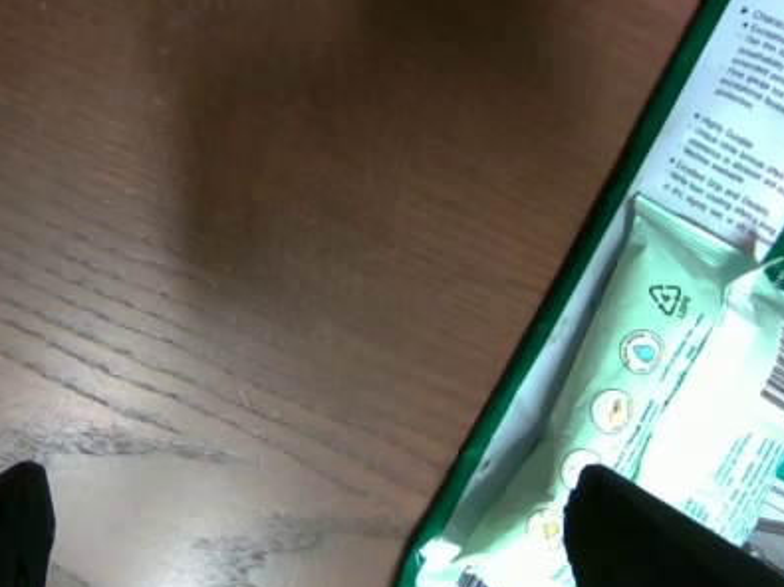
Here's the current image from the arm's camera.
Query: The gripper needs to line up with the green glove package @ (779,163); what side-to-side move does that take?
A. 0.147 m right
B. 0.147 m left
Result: A
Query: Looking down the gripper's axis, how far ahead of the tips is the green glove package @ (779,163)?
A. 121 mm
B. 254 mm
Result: A
